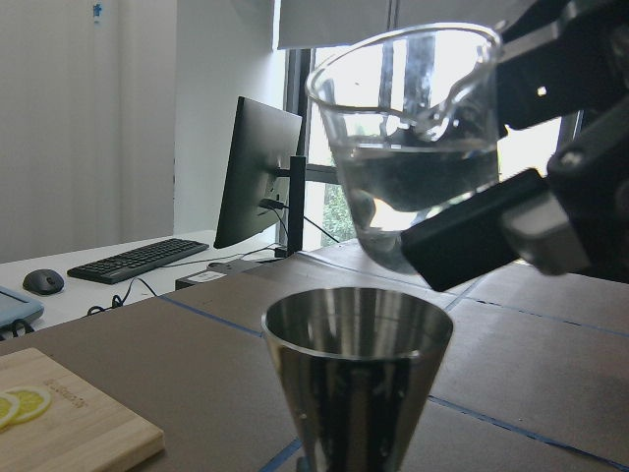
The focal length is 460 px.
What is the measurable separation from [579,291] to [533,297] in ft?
0.477

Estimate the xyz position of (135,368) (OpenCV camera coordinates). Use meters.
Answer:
(-0.209, 0.150, 0.530)

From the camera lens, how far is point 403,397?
0.103 metres

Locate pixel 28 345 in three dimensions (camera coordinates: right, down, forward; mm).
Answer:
(-351, 131, 559)

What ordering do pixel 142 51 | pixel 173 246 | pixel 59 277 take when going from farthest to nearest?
pixel 142 51 → pixel 173 246 → pixel 59 277

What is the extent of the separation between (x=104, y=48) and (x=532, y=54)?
2.519m

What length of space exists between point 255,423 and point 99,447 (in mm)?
141

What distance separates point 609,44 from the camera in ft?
0.412

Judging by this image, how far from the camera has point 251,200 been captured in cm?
106.1

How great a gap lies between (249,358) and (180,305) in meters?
0.206

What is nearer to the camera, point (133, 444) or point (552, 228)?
point (552, 228)

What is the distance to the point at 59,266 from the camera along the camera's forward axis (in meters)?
1.190

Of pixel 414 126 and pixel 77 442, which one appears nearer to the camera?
pixel 414 126

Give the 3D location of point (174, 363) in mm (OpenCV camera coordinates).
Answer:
(-169, 150, 550)

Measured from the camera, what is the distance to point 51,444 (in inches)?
14.45

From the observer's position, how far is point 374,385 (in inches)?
3.83

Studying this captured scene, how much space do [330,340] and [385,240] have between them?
3.8 centimetres

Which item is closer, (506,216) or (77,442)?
(506,216)

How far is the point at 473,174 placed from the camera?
4.61 inches

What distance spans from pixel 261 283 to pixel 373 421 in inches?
30.48

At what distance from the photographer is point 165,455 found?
392mm

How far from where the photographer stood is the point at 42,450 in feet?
1.182

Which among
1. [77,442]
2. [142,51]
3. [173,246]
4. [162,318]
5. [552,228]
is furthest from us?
[142,51]
